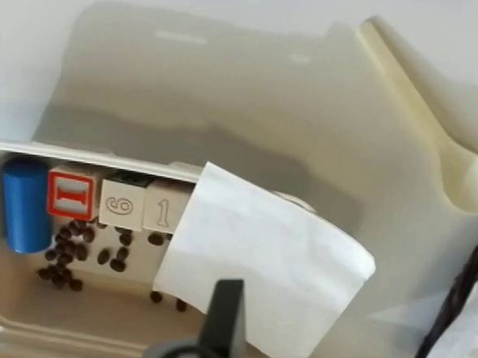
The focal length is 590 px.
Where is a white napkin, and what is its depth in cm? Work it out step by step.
Position in the image: (251, 239)
Edge pixels: (182, 216), (338, 318)
Span in the image = sqrt((338 - 182)**2 + (318 - 216)**2) = 186 px
Actual span ~ 12.5 cm
Depth = focal length * actual span / span in the image = 590 * 12.5 / 186 = 39.7 cm
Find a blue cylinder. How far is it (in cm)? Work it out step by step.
Position in the image: (25, 172)
Edge pixels: (5, 207), (46, 204)
Span in the image = sqrt((46 - 5)**2 + (207 - 204)**2) = 41 px
Actual span ~ 2.7 cm
Depth = focal length * actual span / span in the image = 590 * 2.7 / 41 = 38.9 cm
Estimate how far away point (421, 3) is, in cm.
34.7
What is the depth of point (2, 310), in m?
0.445
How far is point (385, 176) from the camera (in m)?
0.404
